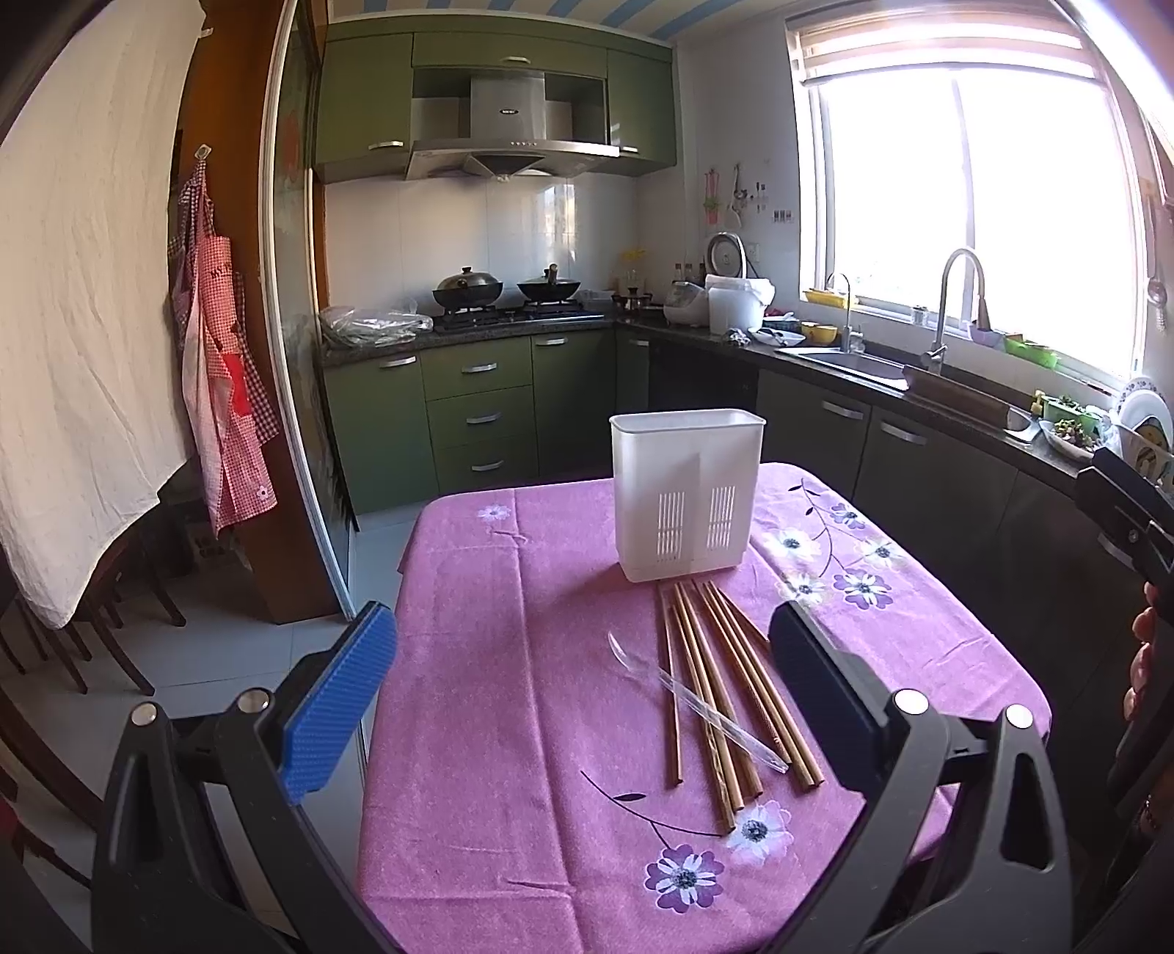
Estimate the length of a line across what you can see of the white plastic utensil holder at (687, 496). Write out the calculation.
Physical size ~ 16.7 cm
Edges: (687, 410), (693, 575)
Size in the image = sqrt((693 - 687)**2 + (575 - 410)**2) = 165 px
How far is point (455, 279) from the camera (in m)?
1.770
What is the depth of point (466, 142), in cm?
144.6
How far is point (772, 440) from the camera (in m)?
1.249
